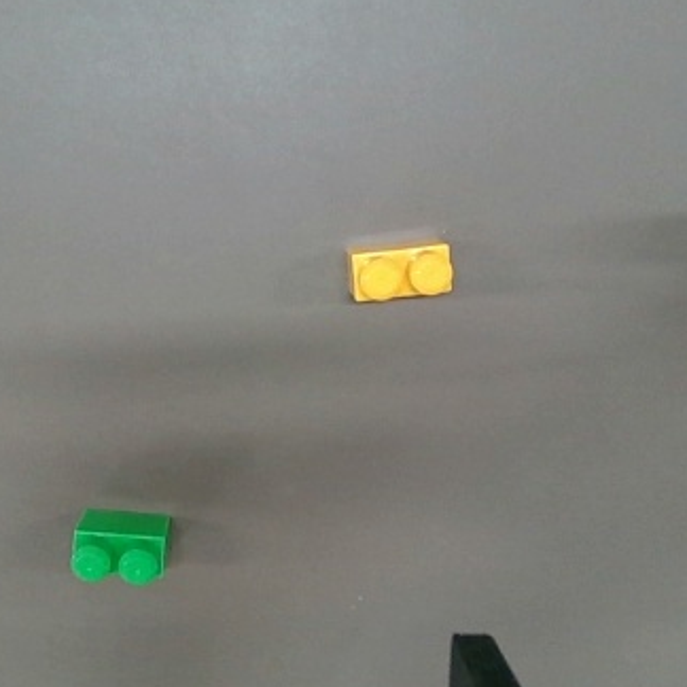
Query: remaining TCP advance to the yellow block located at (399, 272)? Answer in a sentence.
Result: In the gripper's forward direction, the gap from the tips to the yellow block located at (399, 272) measures 367 mm.
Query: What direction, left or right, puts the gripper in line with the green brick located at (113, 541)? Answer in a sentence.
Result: From the hand's current position, the green brick located at (113, 541) is to the left.
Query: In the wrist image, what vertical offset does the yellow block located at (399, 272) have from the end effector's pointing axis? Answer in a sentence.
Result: In the gripper frame, the yellow block located at (399, 272)'s up/down displacement from the approach line is 73 mm up.
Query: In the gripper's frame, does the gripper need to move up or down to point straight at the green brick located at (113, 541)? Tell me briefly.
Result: Go down.
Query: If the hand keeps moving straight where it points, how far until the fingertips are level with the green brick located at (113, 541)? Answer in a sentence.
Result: Counting only the direction the gripper points, the green brick located at (113, 541) is ahead of the jaw tips by 396 mm.
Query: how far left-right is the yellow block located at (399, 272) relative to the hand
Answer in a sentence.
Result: Centering the tool tip on the yellow block located at (399, 272) calls for a sideways translation of 96 mm to the right.
